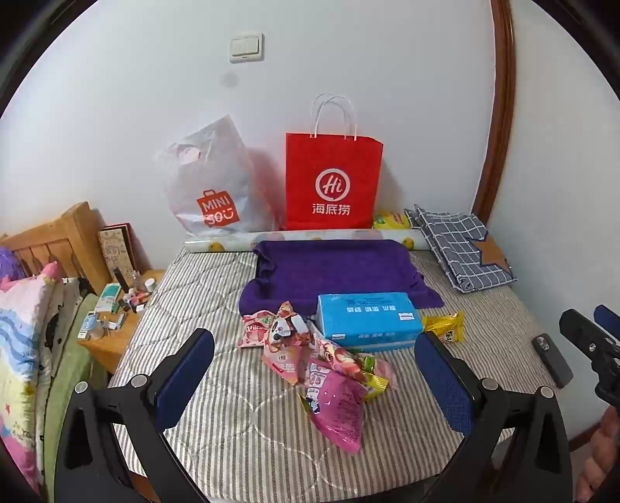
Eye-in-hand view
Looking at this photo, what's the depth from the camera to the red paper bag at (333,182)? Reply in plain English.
The photo places the red paper bag at (333,182) at a depth of 55.6 centimetres.
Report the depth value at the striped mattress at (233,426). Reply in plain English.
The striped mattress at (233,426) appears at a camera distance of 24.0 centimetres.
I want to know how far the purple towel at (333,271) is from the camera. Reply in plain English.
The z-distance from the camera to the purple towel at (333,271) is 52.3 centimetres.
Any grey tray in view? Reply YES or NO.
NO.
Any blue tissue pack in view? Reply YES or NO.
YES.
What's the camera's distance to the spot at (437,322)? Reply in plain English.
The camera depth at the spot at (437,322) is 35.8 centimetres.
